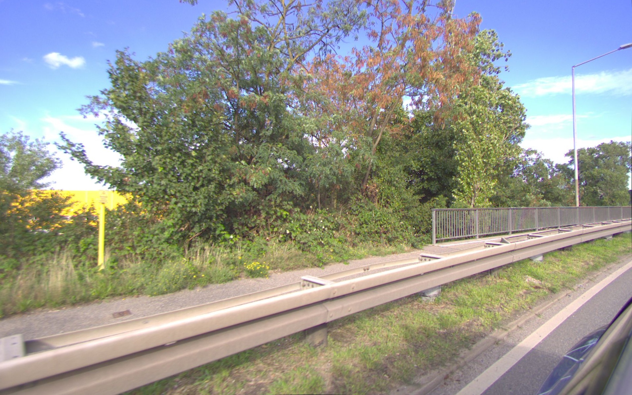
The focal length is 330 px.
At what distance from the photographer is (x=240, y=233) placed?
7206 mm

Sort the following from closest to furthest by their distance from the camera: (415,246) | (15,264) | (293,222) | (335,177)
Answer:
(15,264)
(293,222)
(335,177)
(415,246)

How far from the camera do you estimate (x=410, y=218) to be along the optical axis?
1096cm

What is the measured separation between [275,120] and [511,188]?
20.4 m

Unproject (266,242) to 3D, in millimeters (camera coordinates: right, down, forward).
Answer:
(-1021, 1069, 7388)

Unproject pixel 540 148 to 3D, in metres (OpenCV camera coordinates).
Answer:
(12.51, -2.38, 17.89)

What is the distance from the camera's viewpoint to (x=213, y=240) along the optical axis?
6.88 m

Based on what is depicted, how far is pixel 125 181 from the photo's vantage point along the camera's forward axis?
595cm

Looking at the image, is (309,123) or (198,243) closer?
(198,243)

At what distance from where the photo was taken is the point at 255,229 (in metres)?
7.57

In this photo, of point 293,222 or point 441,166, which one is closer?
point 293,222

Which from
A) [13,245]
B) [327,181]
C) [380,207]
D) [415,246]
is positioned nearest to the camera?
[13,245]

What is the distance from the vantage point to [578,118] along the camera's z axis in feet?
57.8

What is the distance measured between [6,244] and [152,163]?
2.57 metres

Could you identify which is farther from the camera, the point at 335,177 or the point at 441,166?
the point at 441,166

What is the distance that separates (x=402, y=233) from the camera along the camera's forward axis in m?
9.89

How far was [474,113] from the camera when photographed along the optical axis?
1180 cm

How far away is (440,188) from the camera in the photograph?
57.8 ft

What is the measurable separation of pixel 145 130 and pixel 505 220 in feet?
39.4

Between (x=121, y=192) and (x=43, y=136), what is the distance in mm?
14223

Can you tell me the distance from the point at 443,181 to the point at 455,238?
536 centimetres

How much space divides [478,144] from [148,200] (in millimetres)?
10701

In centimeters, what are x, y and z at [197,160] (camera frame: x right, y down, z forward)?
(-226, -63, 645)
